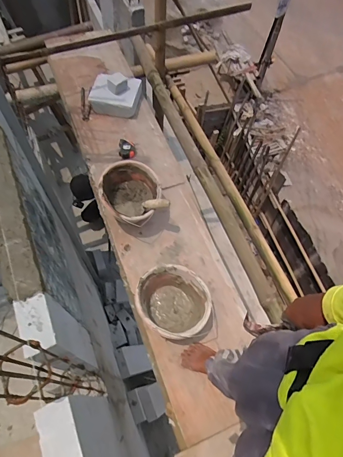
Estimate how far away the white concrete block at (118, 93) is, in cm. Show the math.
Endpoints: (88, 96), (141, 96)
Physical size ≈ 26.3 cm
Apparent size = 141 − 88 = 53 px
Focal length ≈ 330 px
Depth = focal length × physical size / apparent size = 330 × 26.3 / 53 = 163.8 cm
